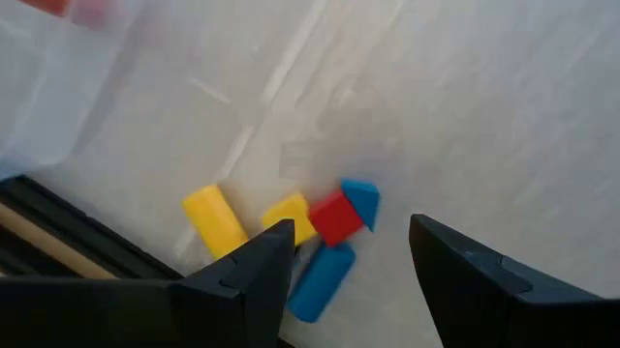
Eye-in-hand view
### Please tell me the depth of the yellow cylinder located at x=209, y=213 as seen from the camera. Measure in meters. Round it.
About 0.23 m.

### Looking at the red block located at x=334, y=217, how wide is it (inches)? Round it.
About 1 in.

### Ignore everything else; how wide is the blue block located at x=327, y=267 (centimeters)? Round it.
About 3 cm.

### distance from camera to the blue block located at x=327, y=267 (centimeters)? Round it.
About 22 cm.

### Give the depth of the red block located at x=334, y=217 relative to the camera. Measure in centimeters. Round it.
About 21 cm.

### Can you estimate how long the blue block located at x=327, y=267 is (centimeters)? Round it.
About 6 cm.

